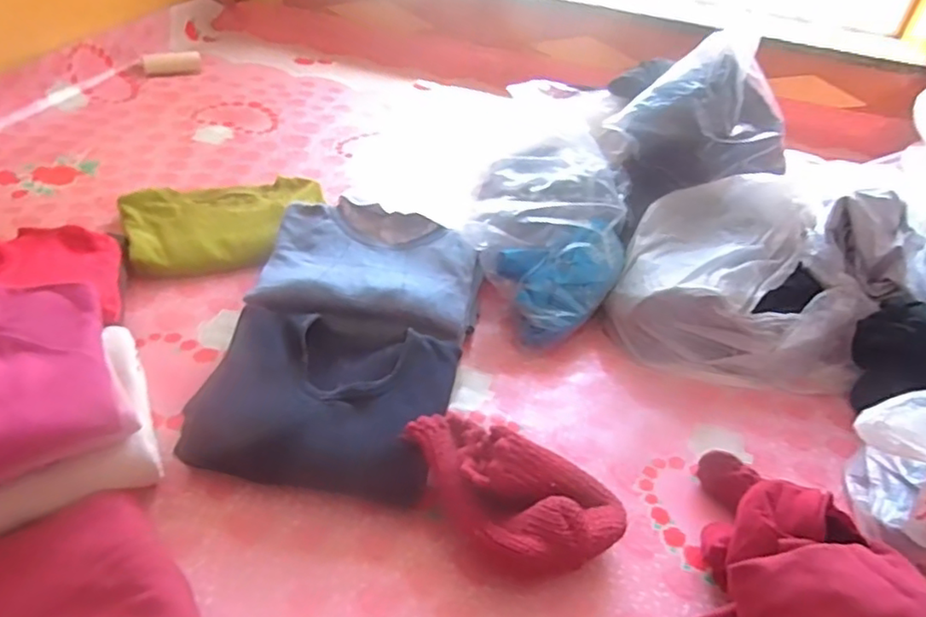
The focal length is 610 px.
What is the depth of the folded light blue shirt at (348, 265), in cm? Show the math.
Edges: (261, 270), (477, 311)
Physical size ~ 31.3 cm
Apparent size = sqrt((477 - 261)**2 + (311 - 270)**2) = 220 px
Depth = focal length * physical size / apparent size = 610 * 31.3 / 220 = 86.8 cm
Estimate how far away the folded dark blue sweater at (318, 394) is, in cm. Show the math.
Edges: (181, 426), (426, 467)
Physical size ~ 29.8 cm
Apparent size = sqrt((426 - 181)**2 + (467 - 426)**2) = 248 px
Depth = focal length * physical size / apparent size = 610 * 29.8 / 248 = 73.3 cm
